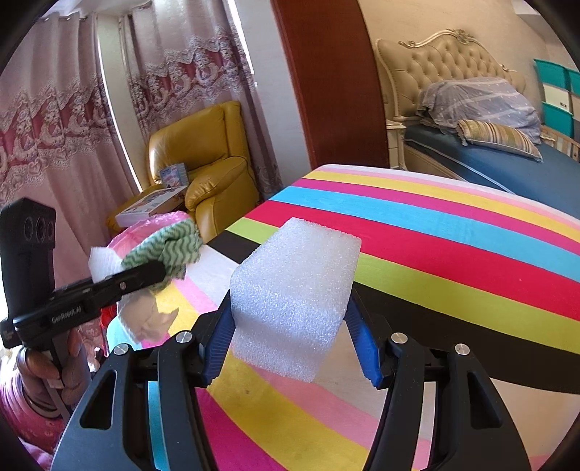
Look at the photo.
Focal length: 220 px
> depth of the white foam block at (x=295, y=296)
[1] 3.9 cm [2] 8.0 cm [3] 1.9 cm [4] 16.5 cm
2
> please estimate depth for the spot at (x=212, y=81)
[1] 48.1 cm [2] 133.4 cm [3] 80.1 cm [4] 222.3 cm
2
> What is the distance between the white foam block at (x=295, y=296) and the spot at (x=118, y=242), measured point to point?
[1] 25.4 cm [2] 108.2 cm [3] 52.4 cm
3
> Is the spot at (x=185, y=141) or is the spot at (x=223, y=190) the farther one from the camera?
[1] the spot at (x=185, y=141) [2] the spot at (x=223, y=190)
1
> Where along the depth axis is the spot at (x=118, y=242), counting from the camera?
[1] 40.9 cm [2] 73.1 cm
1
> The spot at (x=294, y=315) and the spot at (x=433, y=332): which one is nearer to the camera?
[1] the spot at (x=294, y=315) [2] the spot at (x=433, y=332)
1
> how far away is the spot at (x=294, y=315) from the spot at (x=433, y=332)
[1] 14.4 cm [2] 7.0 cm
1
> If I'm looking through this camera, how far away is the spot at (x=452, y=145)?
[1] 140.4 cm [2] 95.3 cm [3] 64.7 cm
2
